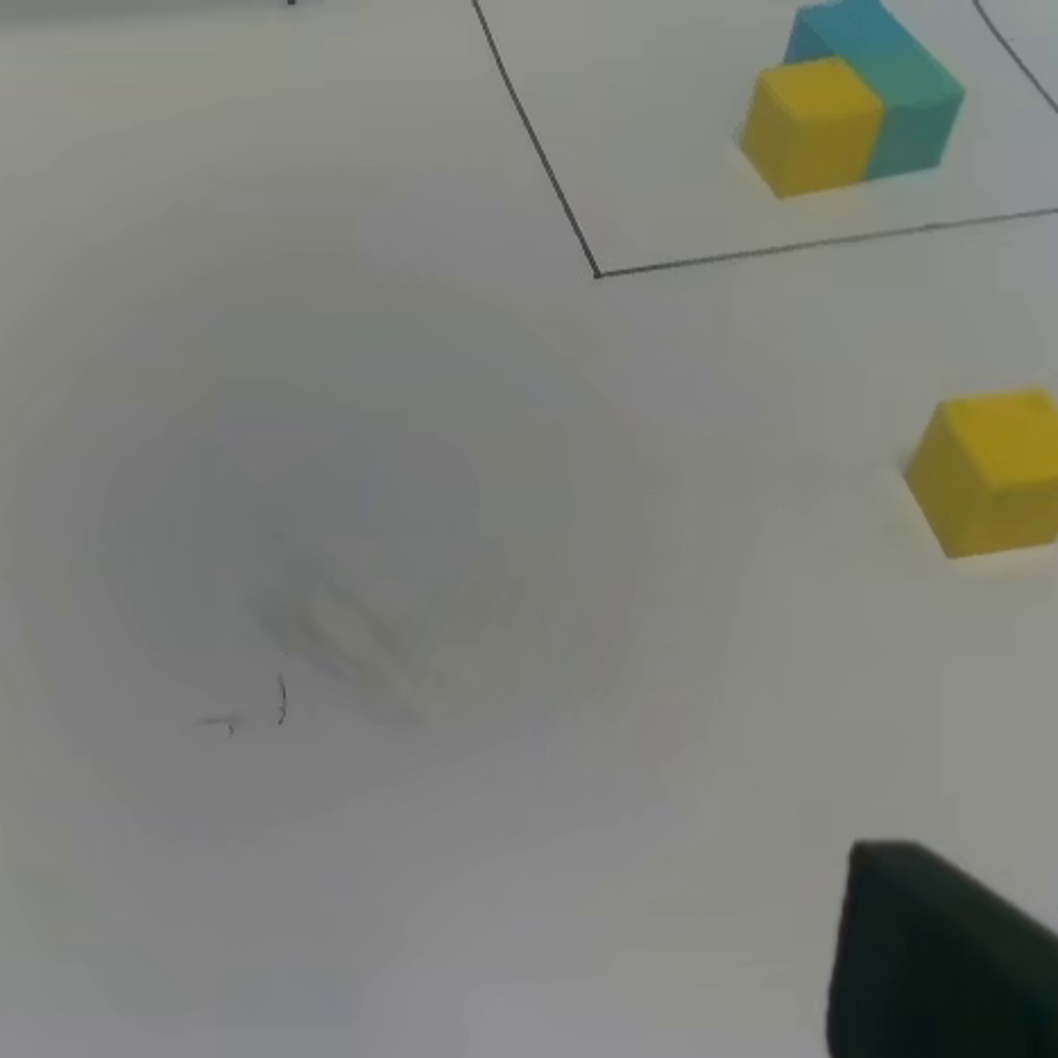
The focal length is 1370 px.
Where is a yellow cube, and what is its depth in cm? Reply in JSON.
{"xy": [997, 472], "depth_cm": 45.3}
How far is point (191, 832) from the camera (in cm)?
41.1
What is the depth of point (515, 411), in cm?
52.3
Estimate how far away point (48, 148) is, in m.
0.621
